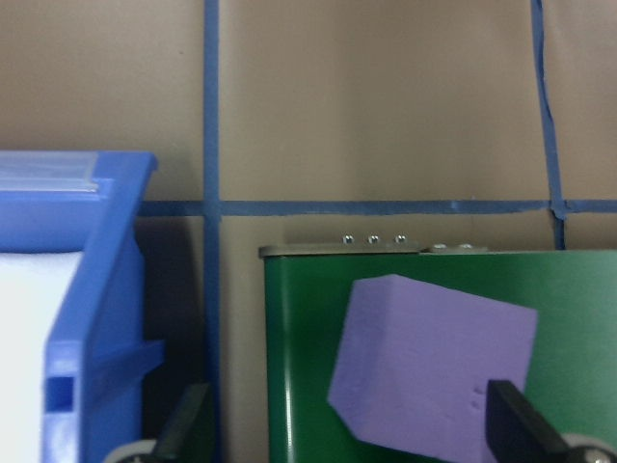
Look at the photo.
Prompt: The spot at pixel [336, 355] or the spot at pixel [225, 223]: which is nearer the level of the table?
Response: Of the spot at pixel [336, 355] and the spot at pixel [225, 223], the spot at pixel [225, 223] is lower.

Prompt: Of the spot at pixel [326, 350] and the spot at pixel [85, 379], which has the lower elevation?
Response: Of the spot at pixel [326, 350] and the spot at pixel [85, 379], the spot at pixel [326, 350] is lower.

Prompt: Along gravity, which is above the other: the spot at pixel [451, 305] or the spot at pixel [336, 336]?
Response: Of the spot at pixel [451, 305] and the spot at pixel [336, 336], the spot at pixel [451, 305] is higher.

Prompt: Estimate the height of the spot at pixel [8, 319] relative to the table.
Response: The spot at pixel [8, 319] is 31 millimeters above the table.

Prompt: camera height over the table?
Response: The camera is 287 millimeters above the table.

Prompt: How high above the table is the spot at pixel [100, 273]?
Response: Measured up from the table, the spot at pixel [100, 273] is at 114 millimeters.

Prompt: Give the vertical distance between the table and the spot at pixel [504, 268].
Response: The spot at pixel [504, 268] is 67 millimeters above the table.

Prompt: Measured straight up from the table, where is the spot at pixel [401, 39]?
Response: Relative to the table, the height of the spot at pixel [401, 39] is 0 millimeters.

